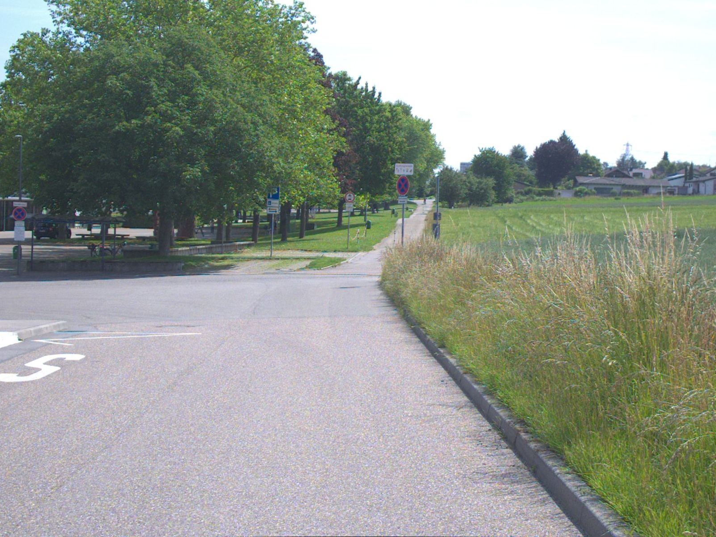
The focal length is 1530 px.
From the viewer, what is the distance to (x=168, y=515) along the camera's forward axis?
27.3 feet

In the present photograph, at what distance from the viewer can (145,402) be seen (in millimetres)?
14190

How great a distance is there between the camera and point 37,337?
22663 millimetres

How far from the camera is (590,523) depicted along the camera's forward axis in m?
8.10

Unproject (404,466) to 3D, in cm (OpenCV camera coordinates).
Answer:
(31, 132, 1024)

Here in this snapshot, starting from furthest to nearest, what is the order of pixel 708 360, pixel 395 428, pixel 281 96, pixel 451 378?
1. pixel 281 96
2. pixel 451 378
3. pixel 395 428
4. pixel 708 360

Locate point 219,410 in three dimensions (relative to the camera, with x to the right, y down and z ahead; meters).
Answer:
(-1.22, 1.24, 13.53)

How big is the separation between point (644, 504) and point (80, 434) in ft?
18.4

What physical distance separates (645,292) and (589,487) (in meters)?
1.87

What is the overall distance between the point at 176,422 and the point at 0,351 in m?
7.62

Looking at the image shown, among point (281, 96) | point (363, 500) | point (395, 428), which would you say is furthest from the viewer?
point (281, 96)

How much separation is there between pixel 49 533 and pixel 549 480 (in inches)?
131

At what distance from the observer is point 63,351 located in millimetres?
19990

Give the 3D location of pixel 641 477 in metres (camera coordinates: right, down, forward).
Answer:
(1.45, 1.06, 7.87)

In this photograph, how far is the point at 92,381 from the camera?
15951 millimetres

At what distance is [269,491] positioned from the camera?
30.3ft

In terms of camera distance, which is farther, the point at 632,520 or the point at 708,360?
the point at 708,360

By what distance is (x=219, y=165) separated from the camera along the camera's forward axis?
2565 inches

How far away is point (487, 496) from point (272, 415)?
4.37 meters

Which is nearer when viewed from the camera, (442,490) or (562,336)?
(442,490)

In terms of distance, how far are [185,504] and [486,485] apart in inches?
74.6

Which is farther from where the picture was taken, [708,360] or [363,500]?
[363,500]

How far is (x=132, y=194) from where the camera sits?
6583 centimetres
